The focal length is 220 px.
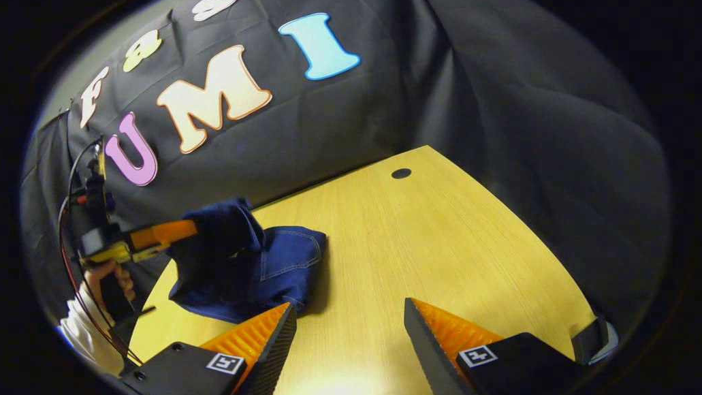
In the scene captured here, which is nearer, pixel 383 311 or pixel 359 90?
pixel 383 311

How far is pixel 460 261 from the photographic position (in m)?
0.281

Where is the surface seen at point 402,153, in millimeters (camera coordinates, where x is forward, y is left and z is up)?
(699, -171, 167)

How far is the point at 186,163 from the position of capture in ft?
2.029

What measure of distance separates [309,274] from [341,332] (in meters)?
0.111

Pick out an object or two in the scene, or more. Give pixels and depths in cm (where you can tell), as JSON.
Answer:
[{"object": "table", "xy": [455, 249], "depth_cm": 30.4}, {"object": "sleeve", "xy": [80, 334]}]

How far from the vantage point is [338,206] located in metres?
0.550

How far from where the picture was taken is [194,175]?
643 millimetres

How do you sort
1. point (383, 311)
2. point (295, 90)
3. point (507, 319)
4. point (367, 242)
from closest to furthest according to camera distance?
1. point (507, 319)
2. point (383, 311)
3. point (367, 242)
4. point (295, 90)

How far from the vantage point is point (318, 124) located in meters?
0.632

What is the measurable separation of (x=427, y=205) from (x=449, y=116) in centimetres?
41.3

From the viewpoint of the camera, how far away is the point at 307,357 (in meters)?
0.222

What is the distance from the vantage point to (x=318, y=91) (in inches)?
23.06

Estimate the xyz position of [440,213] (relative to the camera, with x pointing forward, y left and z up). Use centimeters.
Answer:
(39.0, -16.9, -3.2)

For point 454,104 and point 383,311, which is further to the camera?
point 454,104

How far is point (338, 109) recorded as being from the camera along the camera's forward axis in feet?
2.019

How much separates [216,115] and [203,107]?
0.068 m

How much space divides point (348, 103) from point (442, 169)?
13.83 inches
